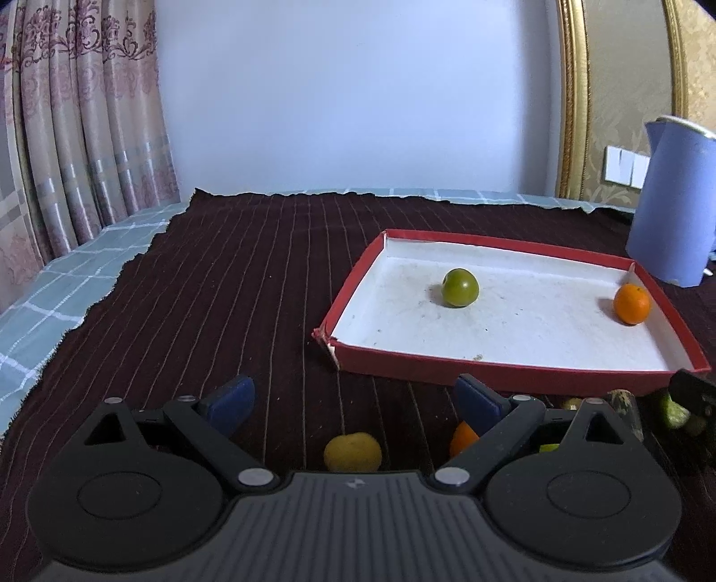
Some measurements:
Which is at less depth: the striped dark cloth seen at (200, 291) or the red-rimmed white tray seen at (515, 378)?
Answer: red-rimmed white tray
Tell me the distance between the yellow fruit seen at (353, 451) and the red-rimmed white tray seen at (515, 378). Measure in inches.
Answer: 4.5
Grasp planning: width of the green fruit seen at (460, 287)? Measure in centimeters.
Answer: 3.5
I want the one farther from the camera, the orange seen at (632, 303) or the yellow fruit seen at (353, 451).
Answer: orange
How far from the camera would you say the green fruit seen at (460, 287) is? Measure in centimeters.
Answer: 28.5
